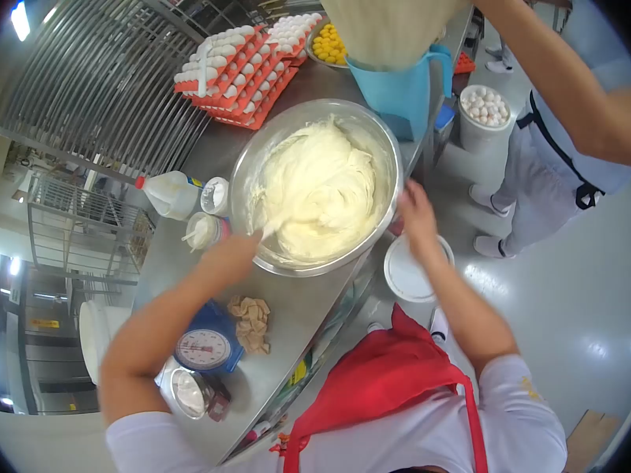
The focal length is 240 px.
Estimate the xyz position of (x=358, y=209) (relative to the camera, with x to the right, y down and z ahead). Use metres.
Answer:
(0.092, -0.057, 0.516)

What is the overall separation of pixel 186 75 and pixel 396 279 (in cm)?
115.3

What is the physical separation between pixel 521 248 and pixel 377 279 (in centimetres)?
76.6

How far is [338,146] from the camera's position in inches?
21.73

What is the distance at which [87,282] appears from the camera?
2.75 meters

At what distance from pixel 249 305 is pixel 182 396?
44.4 centimetres

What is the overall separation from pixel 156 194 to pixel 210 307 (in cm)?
39.5

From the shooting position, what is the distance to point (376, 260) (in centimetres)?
124.1

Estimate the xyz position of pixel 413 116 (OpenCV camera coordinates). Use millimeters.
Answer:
(219, -267, 459)

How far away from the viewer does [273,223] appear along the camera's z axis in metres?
0.51

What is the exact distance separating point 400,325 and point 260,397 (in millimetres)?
496

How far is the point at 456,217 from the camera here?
1480 mm

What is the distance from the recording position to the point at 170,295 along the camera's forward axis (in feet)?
0.89

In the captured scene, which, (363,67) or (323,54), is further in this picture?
(323,54)

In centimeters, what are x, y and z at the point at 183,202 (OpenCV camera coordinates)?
(-41.9, -11.0, 68.4)

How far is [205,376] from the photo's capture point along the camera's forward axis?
26.43 inches

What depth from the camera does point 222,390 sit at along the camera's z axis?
0.64m

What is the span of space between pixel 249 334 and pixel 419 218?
54.1 cm

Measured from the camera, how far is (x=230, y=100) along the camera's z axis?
638 mm
